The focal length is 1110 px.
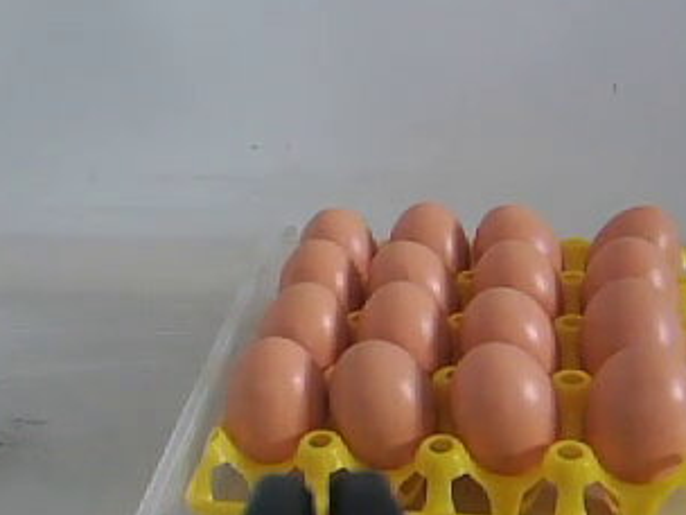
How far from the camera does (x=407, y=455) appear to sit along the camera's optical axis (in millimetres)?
427

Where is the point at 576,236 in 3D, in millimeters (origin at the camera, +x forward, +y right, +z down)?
(690, 144, -13)

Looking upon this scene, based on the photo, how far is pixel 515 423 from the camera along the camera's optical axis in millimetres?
406

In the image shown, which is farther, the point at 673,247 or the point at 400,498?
the point at 673,247

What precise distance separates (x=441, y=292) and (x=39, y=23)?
352 mm

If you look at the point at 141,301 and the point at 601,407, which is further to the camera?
the point at 141,301

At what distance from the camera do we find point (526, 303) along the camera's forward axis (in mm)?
471

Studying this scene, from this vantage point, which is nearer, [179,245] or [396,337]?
[396,337]

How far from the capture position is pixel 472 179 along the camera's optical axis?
0.689 metres

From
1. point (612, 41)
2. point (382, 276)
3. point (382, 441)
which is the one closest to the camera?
point (382, 441)

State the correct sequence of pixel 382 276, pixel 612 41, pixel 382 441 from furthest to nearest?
pixel 612 41 > pixel 382 276 > pixel 382 441

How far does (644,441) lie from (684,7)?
0.992 ft

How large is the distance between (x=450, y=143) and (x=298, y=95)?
9.8cm

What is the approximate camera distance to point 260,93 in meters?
0.696

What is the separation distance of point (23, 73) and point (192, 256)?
0.162m

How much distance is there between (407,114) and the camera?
2.231 ft

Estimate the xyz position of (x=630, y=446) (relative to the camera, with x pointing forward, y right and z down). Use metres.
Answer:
(0.412, 0.106, 0.069)

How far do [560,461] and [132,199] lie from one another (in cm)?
43.4

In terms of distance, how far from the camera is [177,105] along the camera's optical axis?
712mm

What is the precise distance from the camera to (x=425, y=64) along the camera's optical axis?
66.3 cm

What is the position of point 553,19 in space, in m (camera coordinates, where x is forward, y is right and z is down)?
(0.635, 0.120, -0.136)

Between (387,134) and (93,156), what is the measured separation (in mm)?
202

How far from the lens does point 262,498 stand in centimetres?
10.5
